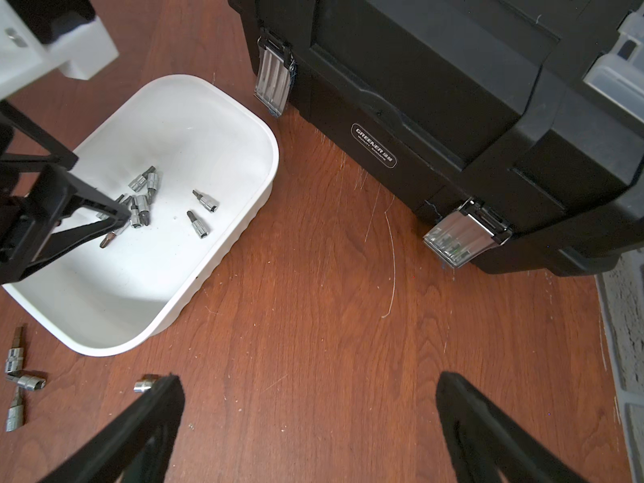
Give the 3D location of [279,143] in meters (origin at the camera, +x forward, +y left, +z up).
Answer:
(0.336, 0.053, 0.114)

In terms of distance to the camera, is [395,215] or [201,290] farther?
[395,215]

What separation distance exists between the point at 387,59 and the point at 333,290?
0.205 meters

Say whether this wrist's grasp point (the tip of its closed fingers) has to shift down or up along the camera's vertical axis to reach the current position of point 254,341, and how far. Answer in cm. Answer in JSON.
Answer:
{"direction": "down", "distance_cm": 4.7}

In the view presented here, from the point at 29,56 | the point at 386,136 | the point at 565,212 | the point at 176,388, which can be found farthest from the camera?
the point at 386,136

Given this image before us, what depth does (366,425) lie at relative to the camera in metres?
0.271

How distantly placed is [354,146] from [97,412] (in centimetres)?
35.9

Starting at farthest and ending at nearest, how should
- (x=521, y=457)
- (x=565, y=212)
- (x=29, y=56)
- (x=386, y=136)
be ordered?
(x=386, y=136) → (x=565, y=212) → (x=29, y=56) → (x=521, y=457)

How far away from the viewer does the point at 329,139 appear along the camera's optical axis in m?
0.338

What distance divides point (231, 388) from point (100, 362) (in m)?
0.130

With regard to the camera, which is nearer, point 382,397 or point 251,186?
point 382,397

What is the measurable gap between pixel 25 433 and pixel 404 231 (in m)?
0.415

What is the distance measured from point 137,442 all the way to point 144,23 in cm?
49.3

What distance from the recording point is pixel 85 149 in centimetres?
25.1

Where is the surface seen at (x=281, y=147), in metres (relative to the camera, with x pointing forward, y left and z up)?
(0.335, 0.052, 0.109)

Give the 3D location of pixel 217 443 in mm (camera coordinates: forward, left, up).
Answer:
(253, 99, -177)

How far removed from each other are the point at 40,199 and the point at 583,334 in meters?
0.514

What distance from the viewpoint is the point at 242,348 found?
276 millimetres

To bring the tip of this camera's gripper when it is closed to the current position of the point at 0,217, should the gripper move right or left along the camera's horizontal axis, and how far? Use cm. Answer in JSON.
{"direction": "left", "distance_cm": 17.2}

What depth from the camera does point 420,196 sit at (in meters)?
0.291

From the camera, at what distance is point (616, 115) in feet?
0.522

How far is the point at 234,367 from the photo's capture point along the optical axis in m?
0.271

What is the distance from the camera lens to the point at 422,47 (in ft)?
0.589

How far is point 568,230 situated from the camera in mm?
195

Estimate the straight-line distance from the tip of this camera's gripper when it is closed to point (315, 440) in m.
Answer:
0.211

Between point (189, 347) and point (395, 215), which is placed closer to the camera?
point (189, 347)

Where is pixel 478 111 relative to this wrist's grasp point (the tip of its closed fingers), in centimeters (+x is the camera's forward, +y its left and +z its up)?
(8.9, -10.8, 13.1)
